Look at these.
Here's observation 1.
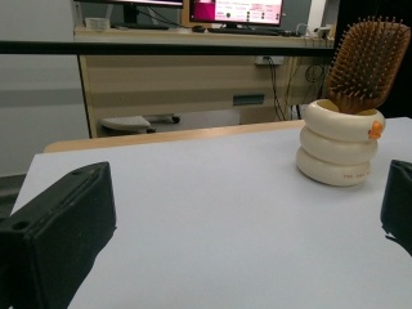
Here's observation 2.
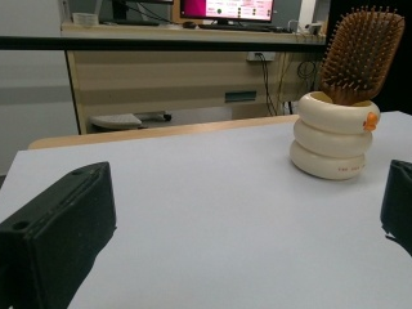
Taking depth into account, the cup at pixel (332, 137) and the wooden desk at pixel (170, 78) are 125.9 centimetres apart.
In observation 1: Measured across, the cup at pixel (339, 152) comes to 9.7 centimetres.
